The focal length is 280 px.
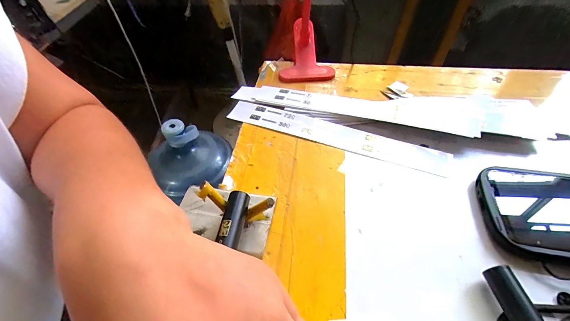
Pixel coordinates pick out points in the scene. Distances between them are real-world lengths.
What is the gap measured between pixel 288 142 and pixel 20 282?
0.753 ft

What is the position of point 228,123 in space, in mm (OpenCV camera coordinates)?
(-273, -179, 1348)

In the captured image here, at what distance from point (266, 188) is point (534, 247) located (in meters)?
0.21

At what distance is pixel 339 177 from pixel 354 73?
177 millimetres

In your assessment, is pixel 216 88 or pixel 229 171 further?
pixel 216 88

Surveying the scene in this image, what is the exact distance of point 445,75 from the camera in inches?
14.24

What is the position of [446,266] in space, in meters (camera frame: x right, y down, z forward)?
(0.121, 0.079, 0.208)

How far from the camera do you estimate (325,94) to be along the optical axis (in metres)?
0.34

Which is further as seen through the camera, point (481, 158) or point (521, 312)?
point (481, 158)

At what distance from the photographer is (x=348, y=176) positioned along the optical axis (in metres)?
0.26

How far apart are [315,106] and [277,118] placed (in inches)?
1.85

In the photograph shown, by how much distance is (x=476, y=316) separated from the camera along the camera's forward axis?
18.4cm

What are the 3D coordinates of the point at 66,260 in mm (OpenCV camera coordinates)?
(-90, 41, 115)

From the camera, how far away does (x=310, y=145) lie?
29.0 cm

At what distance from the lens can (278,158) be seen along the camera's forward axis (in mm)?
279

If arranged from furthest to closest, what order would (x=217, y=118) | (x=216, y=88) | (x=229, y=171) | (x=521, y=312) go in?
(x=216, y=88), (x=217, y=118), (x=229, y=171), (x=521, y=312)

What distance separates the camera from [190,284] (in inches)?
4.68

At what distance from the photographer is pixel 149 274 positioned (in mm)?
114

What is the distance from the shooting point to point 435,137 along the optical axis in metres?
0.28

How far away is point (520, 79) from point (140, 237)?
44.3 cm

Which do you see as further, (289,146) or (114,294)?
(289,146)

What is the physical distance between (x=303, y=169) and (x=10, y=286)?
22.2 cm

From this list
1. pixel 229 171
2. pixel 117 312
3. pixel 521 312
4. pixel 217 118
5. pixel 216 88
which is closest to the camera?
pixel 117 312
